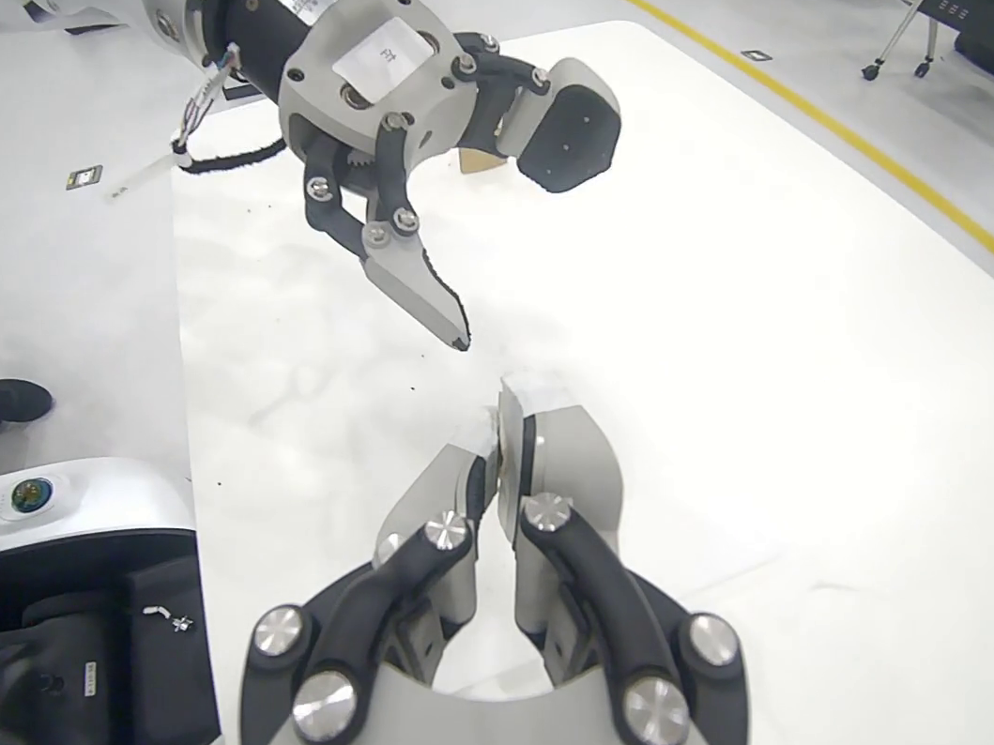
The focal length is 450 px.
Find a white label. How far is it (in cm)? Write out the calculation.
Location: (391, 52)
Opposite edges: (365, 38), (403, 81)
Size in pixels = √((403 - 365)² + (81 - 38)²) = 57 px
Real size ≈ 2.1 cm
Depth = focal length × real size / size in pixels = 450 × 2.1 / 57 = 16.6 cm
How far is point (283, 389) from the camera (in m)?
0.293
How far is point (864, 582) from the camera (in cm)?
22.6
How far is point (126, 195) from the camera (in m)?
1.456
